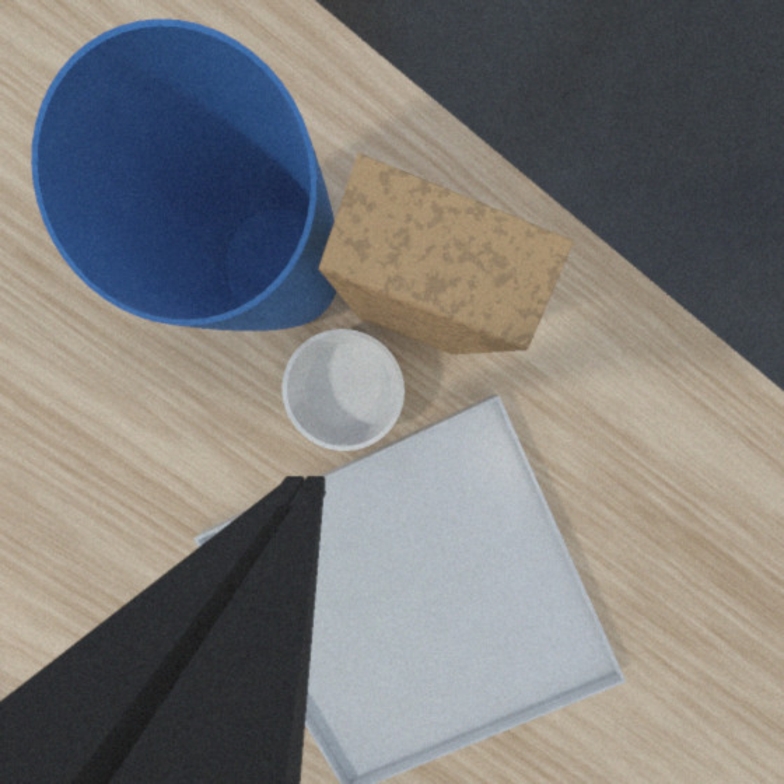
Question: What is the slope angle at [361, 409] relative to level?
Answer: 0°.

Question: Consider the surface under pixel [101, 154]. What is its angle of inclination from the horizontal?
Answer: 87°.

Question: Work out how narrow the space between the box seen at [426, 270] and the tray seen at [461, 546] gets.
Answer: 1.5 in.

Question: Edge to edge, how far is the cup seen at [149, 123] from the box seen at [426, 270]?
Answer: 0.5 in.

